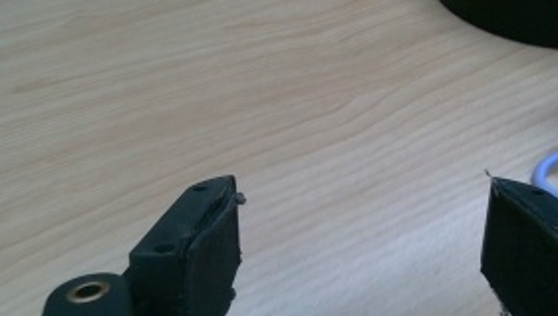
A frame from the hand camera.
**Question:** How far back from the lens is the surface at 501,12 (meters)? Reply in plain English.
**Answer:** In this image, the depth of the surface at 501,12 is roughly 0.223 m.

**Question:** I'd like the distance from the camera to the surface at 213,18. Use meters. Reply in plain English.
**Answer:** The camera sees the surface at 213,18 at a depth of 0.274 m.

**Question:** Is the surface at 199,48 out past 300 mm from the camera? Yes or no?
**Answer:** No.

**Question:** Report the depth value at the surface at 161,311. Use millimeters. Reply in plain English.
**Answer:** The z-distance from the camera to the surface at 161,311 is 71 mm.

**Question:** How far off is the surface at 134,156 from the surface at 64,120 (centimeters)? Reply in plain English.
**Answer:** Measured point to point, the surface at 64,120 and the surface at 134,156 are 4.9 cm apart.

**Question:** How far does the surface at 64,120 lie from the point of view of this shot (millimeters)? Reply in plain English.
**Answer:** The surface at 64,120 sits 221 mm from the camera.

